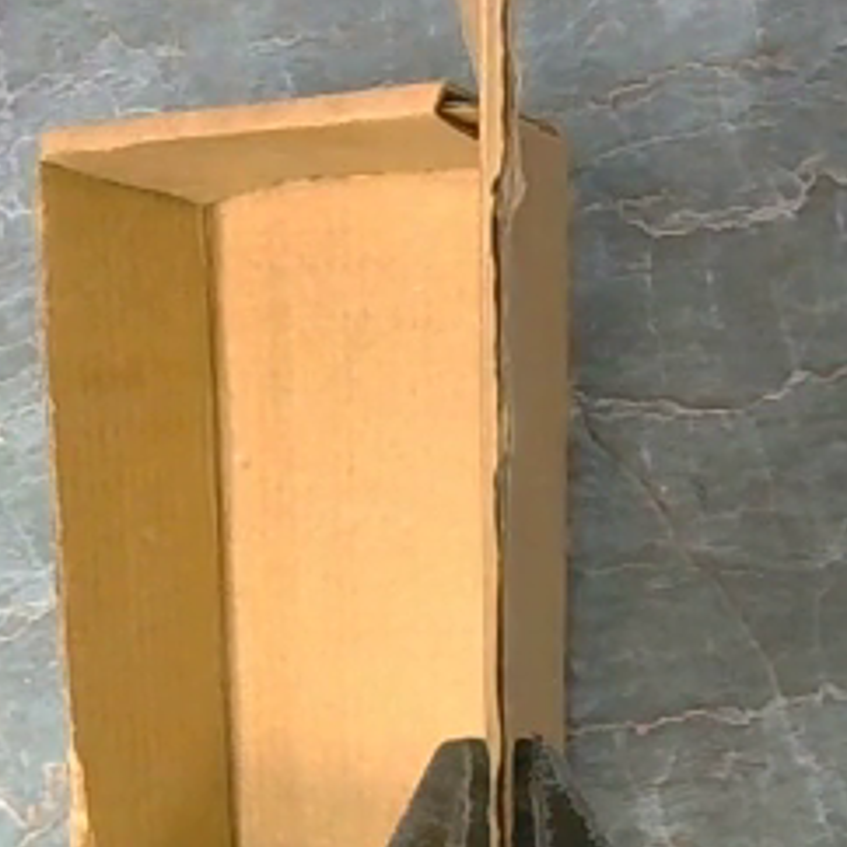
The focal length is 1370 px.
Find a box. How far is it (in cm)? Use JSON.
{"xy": [302, 295], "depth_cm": 29.6}
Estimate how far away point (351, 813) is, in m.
0.311
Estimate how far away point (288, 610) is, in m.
0.309
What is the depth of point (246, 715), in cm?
31.7
